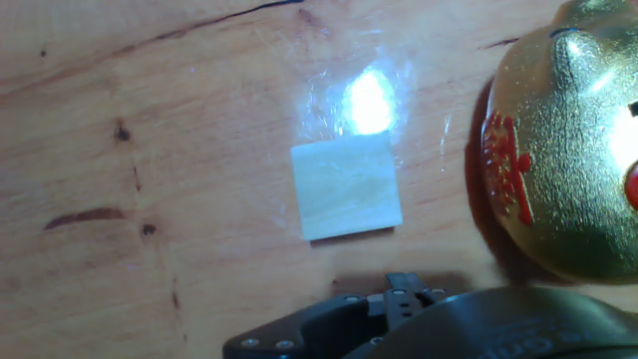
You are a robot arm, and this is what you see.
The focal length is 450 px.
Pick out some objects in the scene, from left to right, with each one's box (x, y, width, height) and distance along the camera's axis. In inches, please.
1. pale wooden square block: [291, 132, 112, 108]; 10.6 in
2. gold piggy bank: [481, 0, 157, 283]; 8.6 in

